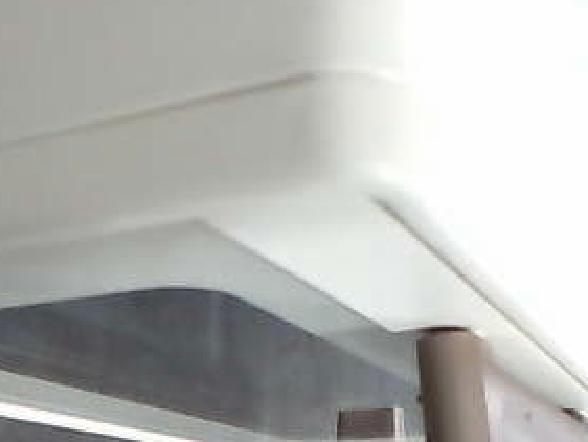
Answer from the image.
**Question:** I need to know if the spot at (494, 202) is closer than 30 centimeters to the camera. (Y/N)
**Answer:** Y

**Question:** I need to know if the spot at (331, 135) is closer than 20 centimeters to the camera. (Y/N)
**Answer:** Y

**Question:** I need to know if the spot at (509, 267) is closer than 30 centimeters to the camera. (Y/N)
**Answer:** Y

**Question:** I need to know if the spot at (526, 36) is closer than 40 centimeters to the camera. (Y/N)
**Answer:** Y

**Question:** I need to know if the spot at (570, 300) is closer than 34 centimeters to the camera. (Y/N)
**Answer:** Y

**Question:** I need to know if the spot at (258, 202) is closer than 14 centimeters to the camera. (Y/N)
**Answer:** Y

